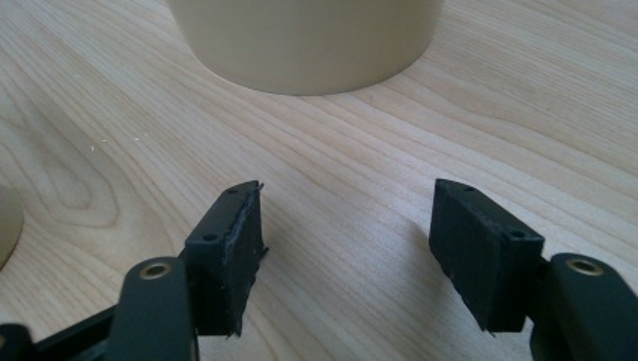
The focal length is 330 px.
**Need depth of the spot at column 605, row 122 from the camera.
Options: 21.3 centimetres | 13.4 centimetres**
13.4 centimetres

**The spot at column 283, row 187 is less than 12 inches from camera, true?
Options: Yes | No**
Yes

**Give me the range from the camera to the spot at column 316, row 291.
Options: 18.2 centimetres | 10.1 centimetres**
10.1 centimetres

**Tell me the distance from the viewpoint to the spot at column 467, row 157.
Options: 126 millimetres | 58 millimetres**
126 millimetres

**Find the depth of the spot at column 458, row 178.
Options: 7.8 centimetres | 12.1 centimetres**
12.1 centimetres

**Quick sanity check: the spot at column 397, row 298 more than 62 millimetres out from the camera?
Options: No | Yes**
Yes

